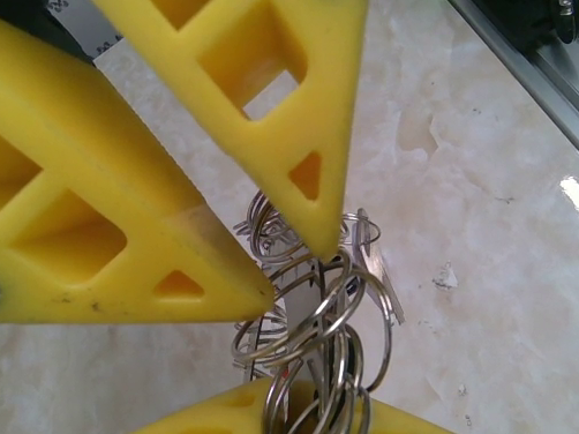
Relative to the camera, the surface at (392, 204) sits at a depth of 30.6 cm.
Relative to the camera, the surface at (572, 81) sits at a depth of 28.8 cm.
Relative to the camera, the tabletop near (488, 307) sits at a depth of 25.1 cm.
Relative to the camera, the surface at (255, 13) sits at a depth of 5.1 cm.
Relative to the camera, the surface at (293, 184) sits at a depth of 5.9 cm.
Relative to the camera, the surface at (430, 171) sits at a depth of 30.5 cm.
